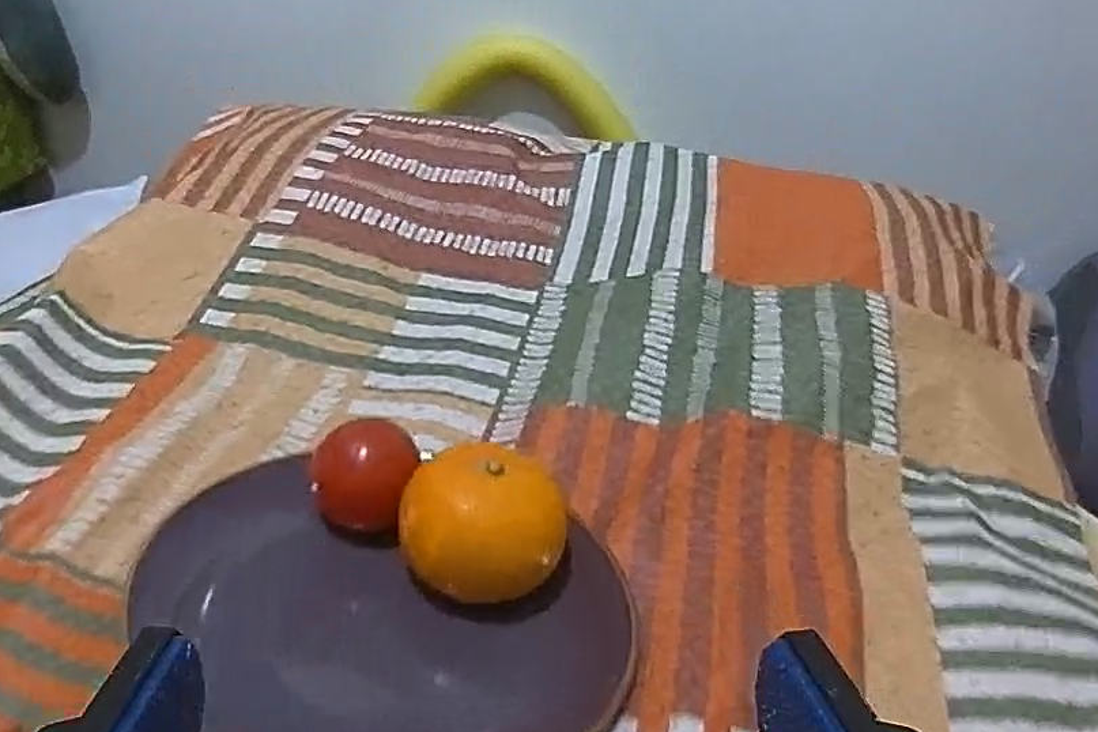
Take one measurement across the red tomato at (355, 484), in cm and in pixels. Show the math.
True size ~ 4.9 cm
Endpoints: (339, 527), (382, 419)
Size in the image = sqrt((382 - 339)**2 + (527 - 419)**2) = 116 px
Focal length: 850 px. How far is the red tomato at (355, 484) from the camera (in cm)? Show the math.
Distance from the camera = focal length * true size / size in the image = 850 * 4.9 / 116 = 35.9 cm
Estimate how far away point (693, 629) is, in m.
0.315
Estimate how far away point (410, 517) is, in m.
0.327
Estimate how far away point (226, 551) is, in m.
0.334
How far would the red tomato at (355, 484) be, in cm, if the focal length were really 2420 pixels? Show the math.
Distance from the camera = focal length * true size / size in the image = 2420 * 4.9 / 116 = 102.2 cm
